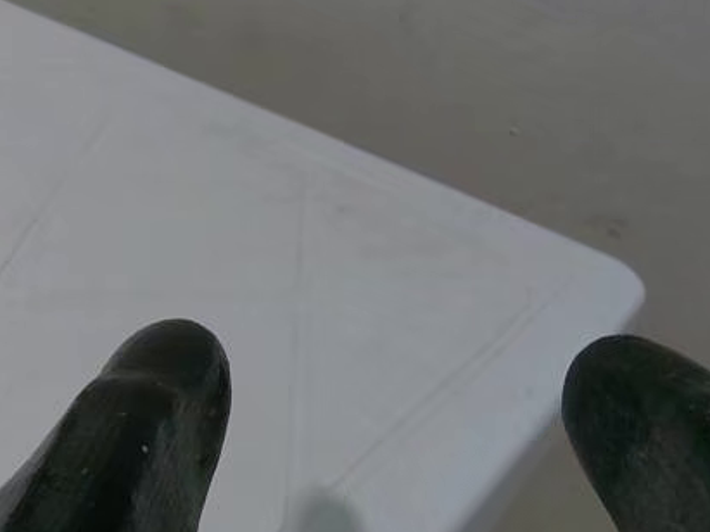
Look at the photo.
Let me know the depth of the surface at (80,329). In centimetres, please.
24.7
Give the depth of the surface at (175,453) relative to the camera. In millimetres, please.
76
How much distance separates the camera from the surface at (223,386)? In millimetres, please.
103
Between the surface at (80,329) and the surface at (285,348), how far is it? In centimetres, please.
7.3
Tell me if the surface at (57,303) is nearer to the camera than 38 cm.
yes
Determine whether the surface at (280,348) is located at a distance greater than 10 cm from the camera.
yes
